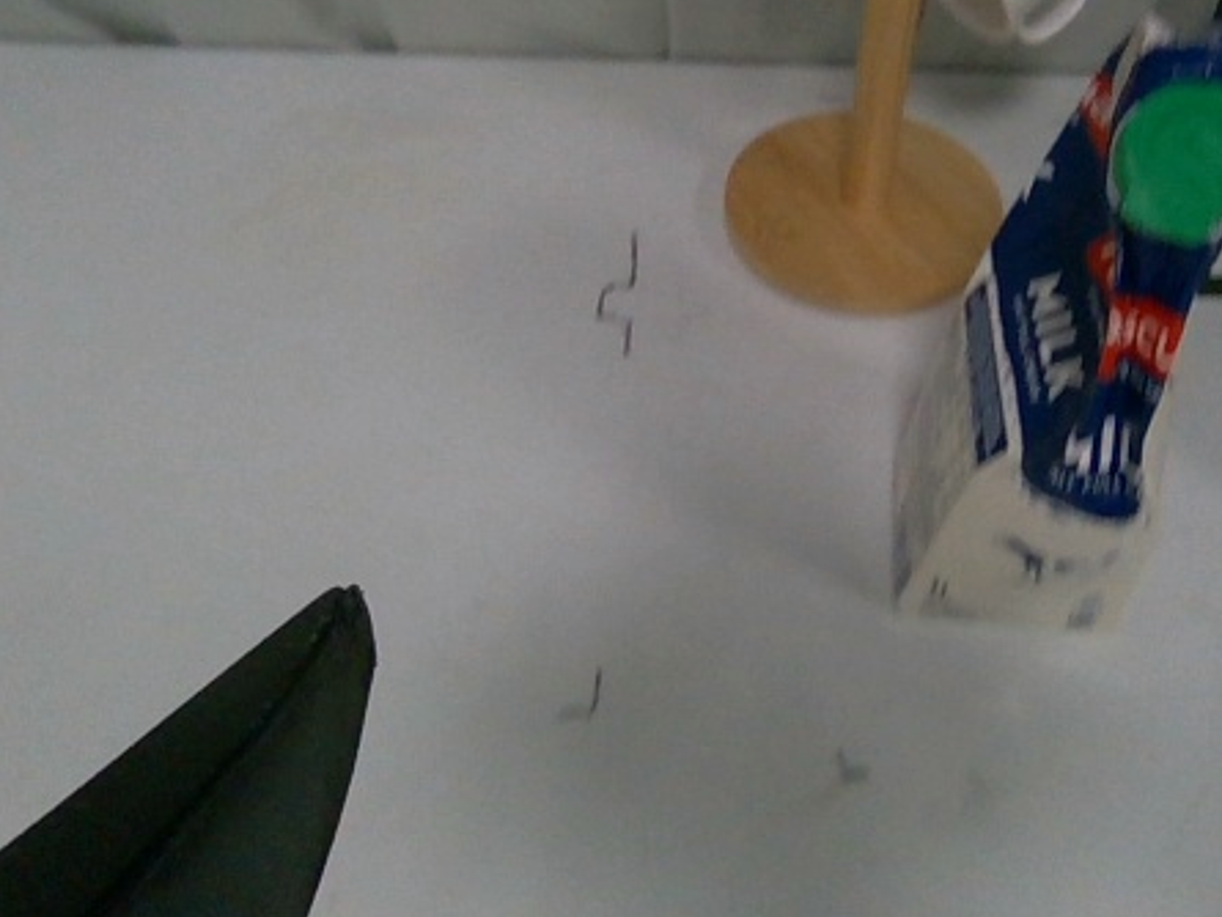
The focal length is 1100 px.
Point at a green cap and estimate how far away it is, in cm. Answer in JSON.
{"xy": [1190, 152], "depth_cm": 23.2}
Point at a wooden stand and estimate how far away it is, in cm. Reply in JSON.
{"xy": [860, 212], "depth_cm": 48.7}
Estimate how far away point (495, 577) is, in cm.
39.6
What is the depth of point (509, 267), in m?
0.490
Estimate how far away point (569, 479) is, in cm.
42.1
